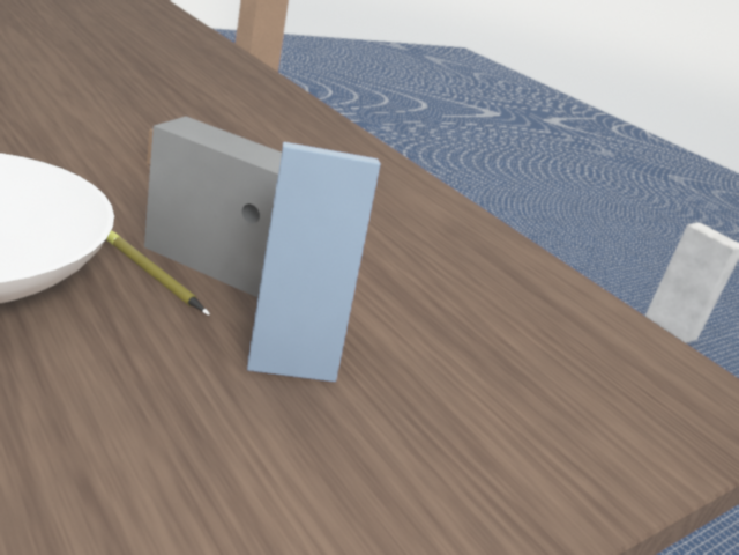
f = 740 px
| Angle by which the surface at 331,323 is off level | 80 degrees |
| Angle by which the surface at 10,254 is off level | 0 degrees |
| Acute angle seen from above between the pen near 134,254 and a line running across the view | 42 degrees |
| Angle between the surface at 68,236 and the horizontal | 35 degrees |
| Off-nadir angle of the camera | 62 degrees |
